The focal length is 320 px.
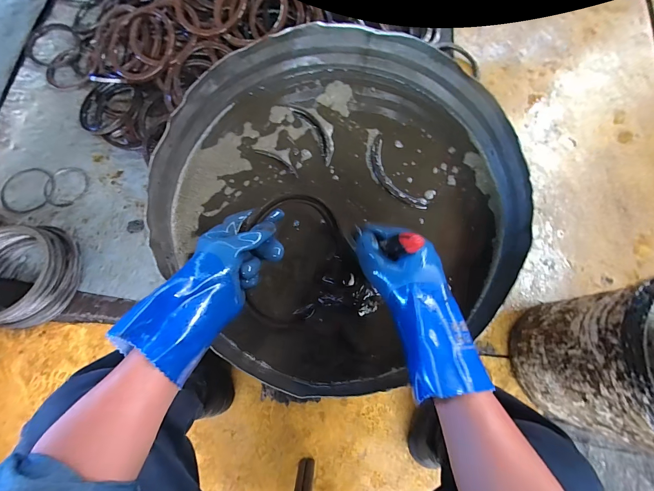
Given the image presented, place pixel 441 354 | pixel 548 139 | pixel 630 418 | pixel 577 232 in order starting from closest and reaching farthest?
pixel 441 354 → pixel 630 418 → pixel 577 232 → pixel 548 139

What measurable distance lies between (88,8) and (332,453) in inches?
58.84

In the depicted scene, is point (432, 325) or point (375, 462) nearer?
point (432, 325)

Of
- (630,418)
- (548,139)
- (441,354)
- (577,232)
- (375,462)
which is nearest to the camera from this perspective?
(441,354)

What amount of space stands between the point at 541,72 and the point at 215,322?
1.224 meters

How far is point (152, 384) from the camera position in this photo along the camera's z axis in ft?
0.969

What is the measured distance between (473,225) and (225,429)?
0.673m

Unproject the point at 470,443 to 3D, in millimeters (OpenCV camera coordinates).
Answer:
(132, 182, 294)

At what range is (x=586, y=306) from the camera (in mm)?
577

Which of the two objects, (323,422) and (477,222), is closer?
(477,222)

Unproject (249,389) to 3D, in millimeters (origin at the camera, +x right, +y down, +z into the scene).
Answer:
(-177, 328, 728)

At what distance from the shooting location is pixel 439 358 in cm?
30.0

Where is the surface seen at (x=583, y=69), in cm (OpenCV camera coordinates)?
(82.1, -56.3, 101.9)

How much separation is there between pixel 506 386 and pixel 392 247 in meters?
0.572

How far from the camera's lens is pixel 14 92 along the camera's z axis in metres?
0.904

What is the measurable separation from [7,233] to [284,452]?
81.6 centimetres

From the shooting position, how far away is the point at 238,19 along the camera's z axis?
83.2 cm

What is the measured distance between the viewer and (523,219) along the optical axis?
467mm

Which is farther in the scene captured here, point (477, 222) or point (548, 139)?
point (548, 139)

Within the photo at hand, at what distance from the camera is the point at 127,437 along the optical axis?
27.5 cm

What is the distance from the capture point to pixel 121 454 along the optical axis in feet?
0.885

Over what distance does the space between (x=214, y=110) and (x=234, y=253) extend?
0.340 metres

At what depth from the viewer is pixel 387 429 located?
713 mm
